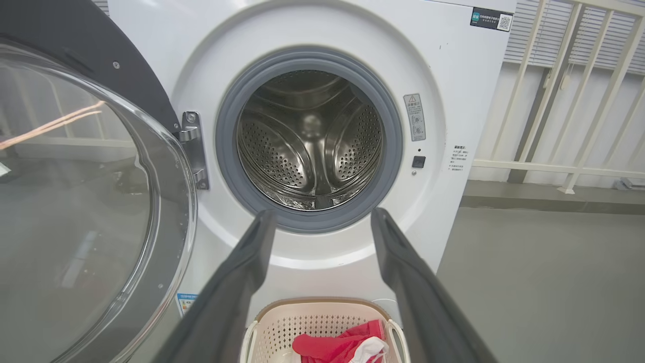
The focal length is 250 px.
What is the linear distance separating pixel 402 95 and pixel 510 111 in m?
1.285

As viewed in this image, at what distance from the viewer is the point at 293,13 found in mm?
358

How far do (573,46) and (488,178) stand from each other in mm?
759

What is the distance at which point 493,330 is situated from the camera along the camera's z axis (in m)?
0.694

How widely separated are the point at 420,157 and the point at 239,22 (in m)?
0.371

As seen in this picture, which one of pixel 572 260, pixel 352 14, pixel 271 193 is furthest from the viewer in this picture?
pixel 572 260

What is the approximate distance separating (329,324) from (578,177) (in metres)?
1.745

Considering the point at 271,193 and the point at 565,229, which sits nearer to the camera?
the point at 271,193

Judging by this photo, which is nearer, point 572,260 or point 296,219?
point 296,219

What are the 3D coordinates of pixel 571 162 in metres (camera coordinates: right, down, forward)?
(1.430, -0.187, 1.359)

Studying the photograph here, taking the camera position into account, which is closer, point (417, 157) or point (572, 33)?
point (417, 157)

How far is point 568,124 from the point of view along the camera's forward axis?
1.222m

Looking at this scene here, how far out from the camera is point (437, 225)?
48.5cm

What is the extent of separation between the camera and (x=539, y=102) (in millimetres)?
1262

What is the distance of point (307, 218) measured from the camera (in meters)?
0.518

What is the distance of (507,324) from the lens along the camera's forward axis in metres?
0.716

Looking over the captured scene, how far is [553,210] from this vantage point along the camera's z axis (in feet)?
4.585

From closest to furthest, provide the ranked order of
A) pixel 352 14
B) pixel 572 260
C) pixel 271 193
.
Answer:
pixel 352 14 → pixel 271 193 → pixel 572 260

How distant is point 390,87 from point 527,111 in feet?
4.515

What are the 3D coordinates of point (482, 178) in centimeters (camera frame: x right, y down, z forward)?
(96.9, -9.5, 147.8)

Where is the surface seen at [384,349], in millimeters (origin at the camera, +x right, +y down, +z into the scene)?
(119, 307, 480)

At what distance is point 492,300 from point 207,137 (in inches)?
37.98

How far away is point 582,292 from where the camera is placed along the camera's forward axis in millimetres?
886
